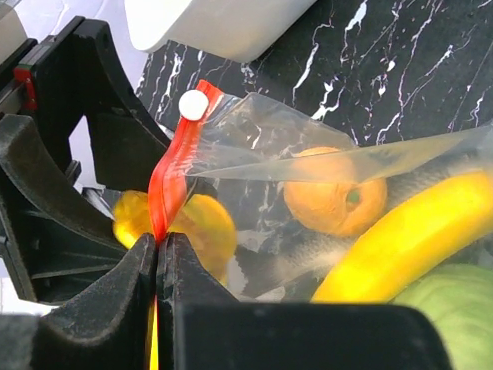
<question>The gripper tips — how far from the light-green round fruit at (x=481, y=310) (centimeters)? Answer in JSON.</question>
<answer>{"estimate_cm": 18.7}</answer>
